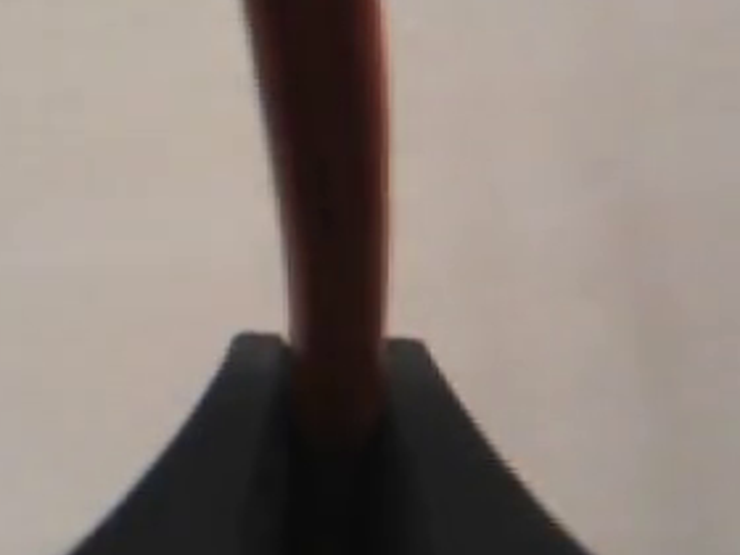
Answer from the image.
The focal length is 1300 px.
Operator: what's the real distance the spot at pixel <543, 307> to the spot at pixel <643, 492>
1: 5.6 cm 2: 2.7 cm 3: 11.7 cm
Robot: 1
Operator: Can you measure the spot at pixel <186, 241> to the spot at pixel <709, 305>?
1: 30.2 cm 2: 21.4 cm 3: 15.2 cm 4: 42.6 cm
Robot: 3
Operator: How far apart, point to point, are the spot at pixel <249, 315> and the spot at pixel <40, 207>?
1: 4.3 cm 2: 6.8 cm
Robot: 2
Operator: depth of the spot at pixel <490, 310>
1: 17.3 cm 2: 25.7 cm 3: 38.1 cm 4: 56.4 cm
Robot: 3
Operator: Range to the spot at pixel <186, 241>?
1: 58.2 cm 2: 90.5 cm 3: 37.5 cm
Robot: 3
Operator: Estimate the distance between the camera and the spot at pixel <249, 315>.
1: 37.2 cm 2: 20.3 cm
Robot: 1
Operator: what is distance of the spot at pixel <709, 305> to the camera
1: 78.8 cm 2: 38.8 cm
Robot: 2
